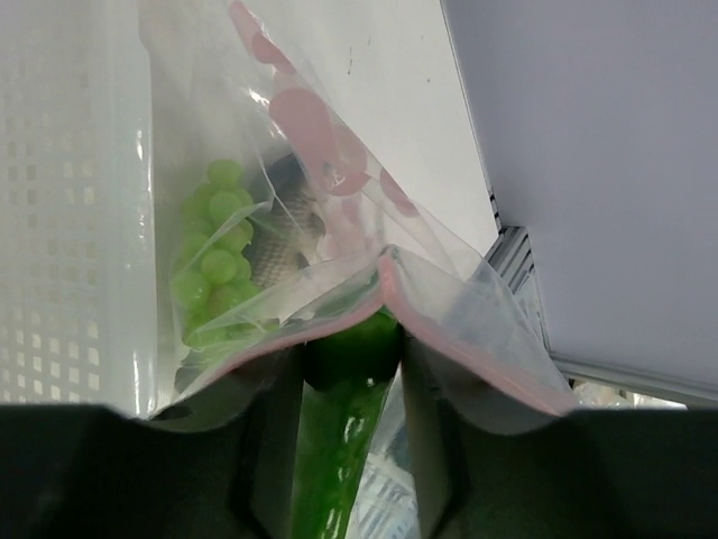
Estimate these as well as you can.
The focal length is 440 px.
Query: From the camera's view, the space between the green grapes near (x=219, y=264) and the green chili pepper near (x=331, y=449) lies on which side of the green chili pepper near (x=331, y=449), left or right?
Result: left
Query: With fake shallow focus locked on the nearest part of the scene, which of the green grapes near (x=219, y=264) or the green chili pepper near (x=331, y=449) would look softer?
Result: the green grapes
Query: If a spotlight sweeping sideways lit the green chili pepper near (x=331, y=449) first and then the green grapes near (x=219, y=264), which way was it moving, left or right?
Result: left
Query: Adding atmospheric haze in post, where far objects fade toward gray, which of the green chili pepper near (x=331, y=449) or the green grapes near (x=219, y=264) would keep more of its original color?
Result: the green chili pepper
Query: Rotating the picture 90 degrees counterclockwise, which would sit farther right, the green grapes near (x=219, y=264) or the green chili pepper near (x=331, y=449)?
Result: the green chili pepper
